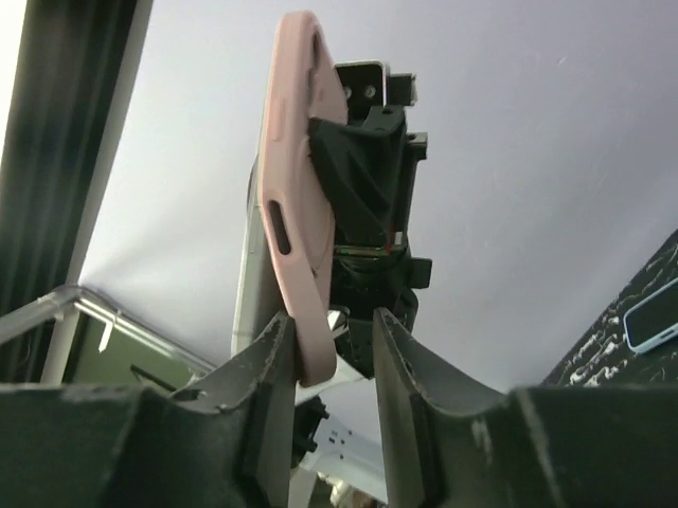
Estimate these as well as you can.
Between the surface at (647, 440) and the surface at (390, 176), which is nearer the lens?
The surface at (647, 440).
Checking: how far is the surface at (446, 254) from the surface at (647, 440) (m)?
0.73 metres.
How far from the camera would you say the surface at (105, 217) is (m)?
0.86 metres.
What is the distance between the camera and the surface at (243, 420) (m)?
0.07 metres.
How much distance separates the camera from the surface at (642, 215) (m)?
0.66 metres.
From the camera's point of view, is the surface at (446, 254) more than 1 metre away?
No.
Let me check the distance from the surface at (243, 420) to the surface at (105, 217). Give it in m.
0.93 metres.
